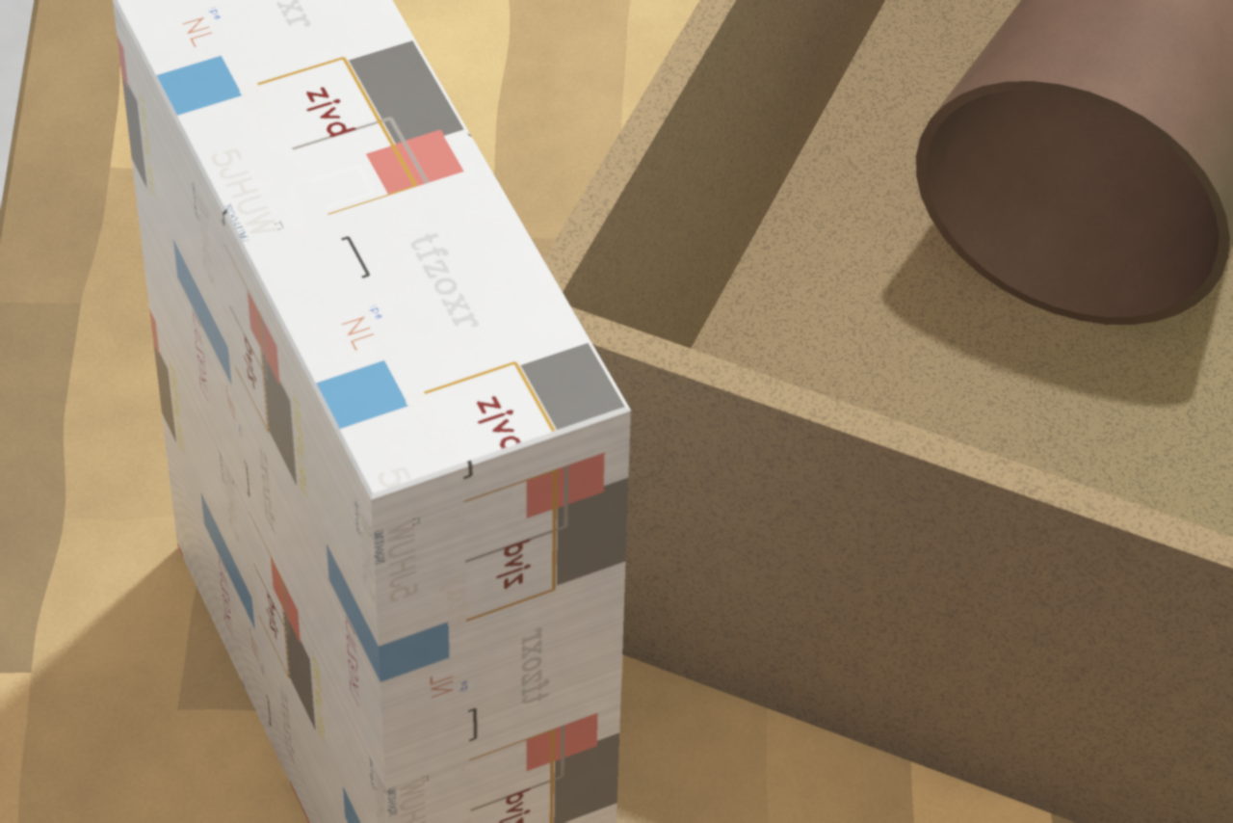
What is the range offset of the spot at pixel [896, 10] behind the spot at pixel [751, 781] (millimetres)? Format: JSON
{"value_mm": 167}

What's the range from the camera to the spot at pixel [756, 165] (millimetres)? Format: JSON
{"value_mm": 1046}

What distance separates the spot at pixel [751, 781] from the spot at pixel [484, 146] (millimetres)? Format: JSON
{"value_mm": 228}

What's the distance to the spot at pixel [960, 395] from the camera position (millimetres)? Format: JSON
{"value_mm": 1036}

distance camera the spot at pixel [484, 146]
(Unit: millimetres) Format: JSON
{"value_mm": 1096}

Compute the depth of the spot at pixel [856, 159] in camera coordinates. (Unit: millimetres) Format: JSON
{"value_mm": 1090}

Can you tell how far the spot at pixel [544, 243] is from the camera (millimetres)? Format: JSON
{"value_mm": 1073}

